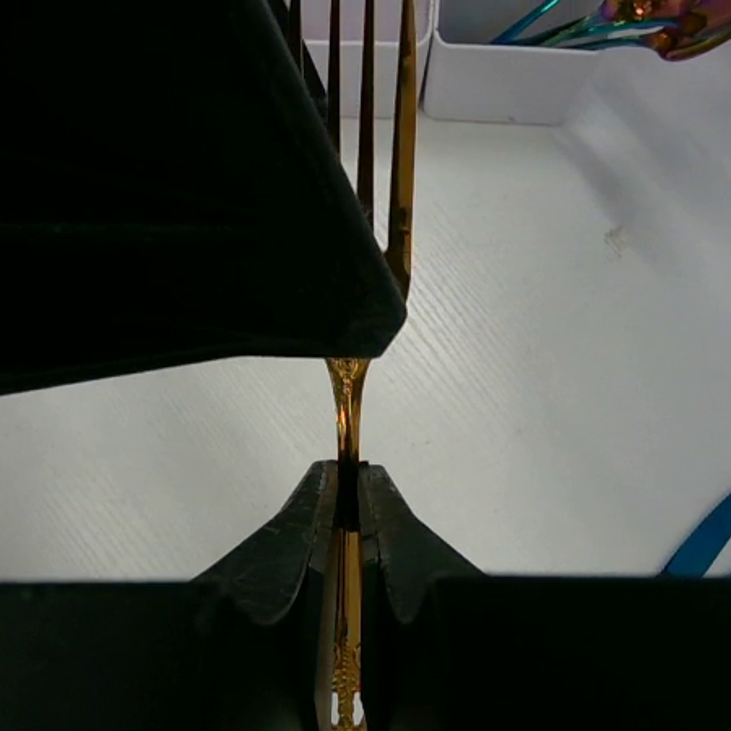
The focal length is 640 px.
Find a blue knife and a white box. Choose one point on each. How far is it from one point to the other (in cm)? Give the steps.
Blue knife: pixel (694, 559), depth ≈ 35.3 cm
White box: pixel (480, 82), depth ≈ 36.4 cm
Gap in the image plane ≈ 29.5 cm
Depth gap = 36.4 − 35.3 = 1.1 cm
Distance = √(gap in the image plane² + depth gap²) = √(29.5² + 1.1²) = 29.5 cm
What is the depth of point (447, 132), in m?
0.40
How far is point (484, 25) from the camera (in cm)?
37.2
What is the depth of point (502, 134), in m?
0.40
